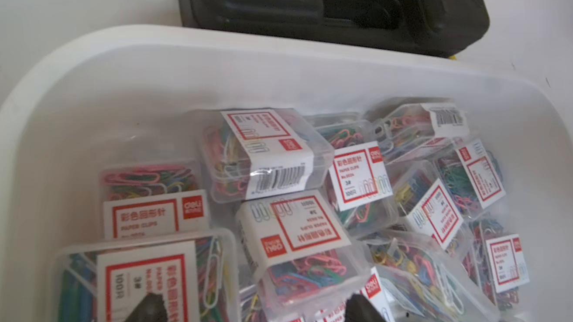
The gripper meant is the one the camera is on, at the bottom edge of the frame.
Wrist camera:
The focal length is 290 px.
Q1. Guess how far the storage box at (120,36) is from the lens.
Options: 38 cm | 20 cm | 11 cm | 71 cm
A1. 11 cm

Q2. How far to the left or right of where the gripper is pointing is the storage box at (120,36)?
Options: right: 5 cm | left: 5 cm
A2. left: 5 cm

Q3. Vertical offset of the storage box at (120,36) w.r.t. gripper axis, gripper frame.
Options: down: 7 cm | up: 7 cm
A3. up: 7 cm

